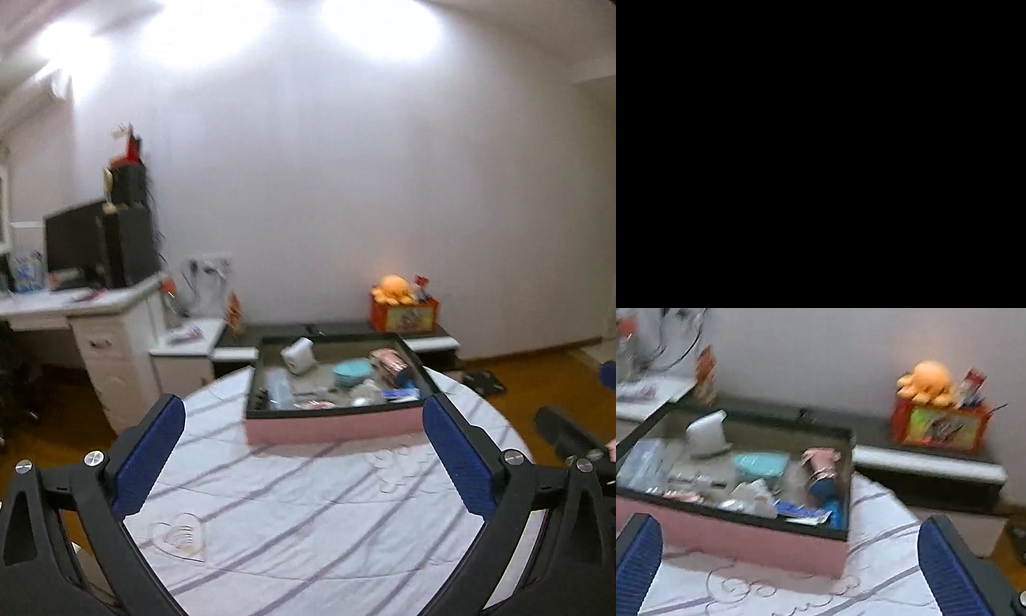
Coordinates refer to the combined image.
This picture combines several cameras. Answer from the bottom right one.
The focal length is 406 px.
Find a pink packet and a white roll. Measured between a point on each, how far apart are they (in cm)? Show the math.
Pink packet: at (821, 459), depth: about 49.4 cm
White roll: at (706, 433), depth: about 53.9 cm
Gap across the image: about 15.3 cm
Depth gap = 53.9 - 49.4 = 4.5 cm
Straight-line distance = sqrt(gap across the image^2 + depth gap^2) = sqrt(15.3^2 + 4.5^2) = 15.9 cm
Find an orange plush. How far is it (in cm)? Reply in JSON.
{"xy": [930, 379], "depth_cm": 128.6}
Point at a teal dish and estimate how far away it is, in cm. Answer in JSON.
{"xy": [758, 462], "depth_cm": 49.6}
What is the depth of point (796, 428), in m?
0.576
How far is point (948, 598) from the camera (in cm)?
9.0
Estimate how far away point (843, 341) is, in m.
1.487
